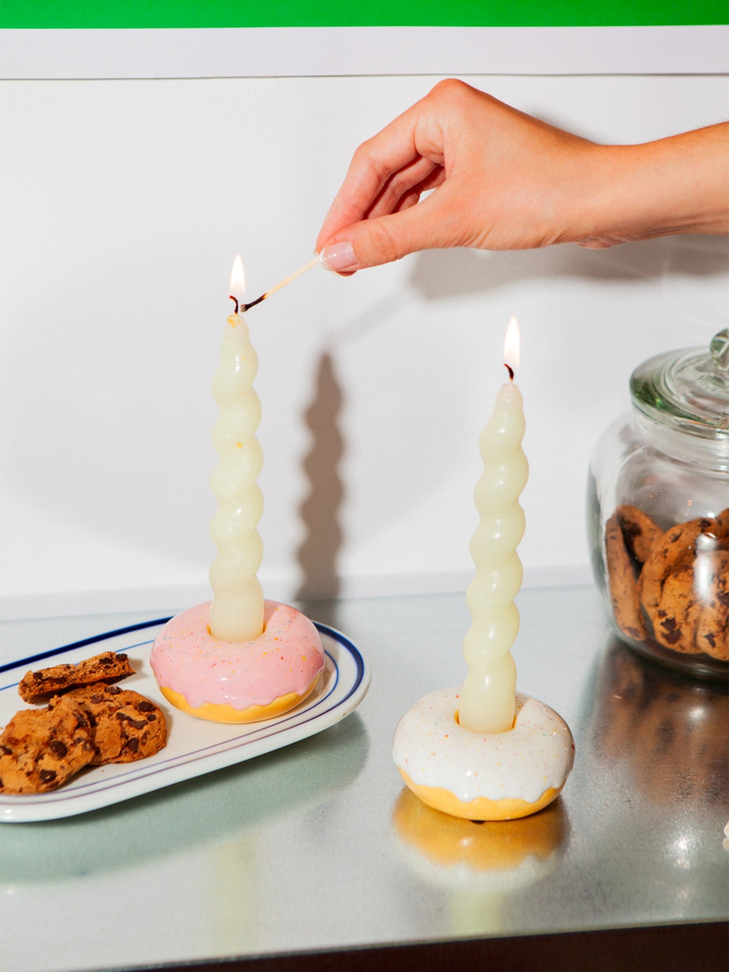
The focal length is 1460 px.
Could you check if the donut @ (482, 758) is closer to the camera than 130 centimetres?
yep

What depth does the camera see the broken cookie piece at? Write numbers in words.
seventy-five centimetres

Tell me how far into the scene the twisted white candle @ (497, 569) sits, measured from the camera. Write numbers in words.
sixty-six centimetres

